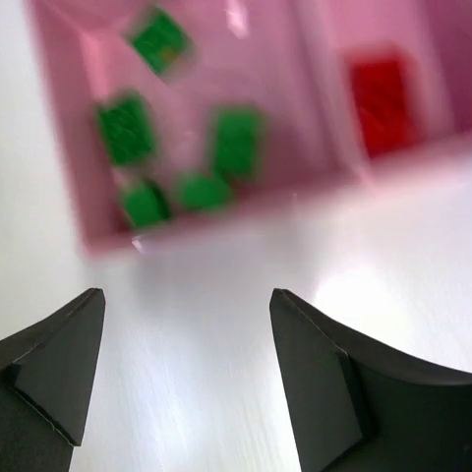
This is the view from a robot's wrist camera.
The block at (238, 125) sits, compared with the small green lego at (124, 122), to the right in the photo.
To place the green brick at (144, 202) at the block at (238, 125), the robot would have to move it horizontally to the right in the image.
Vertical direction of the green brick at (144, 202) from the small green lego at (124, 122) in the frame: down
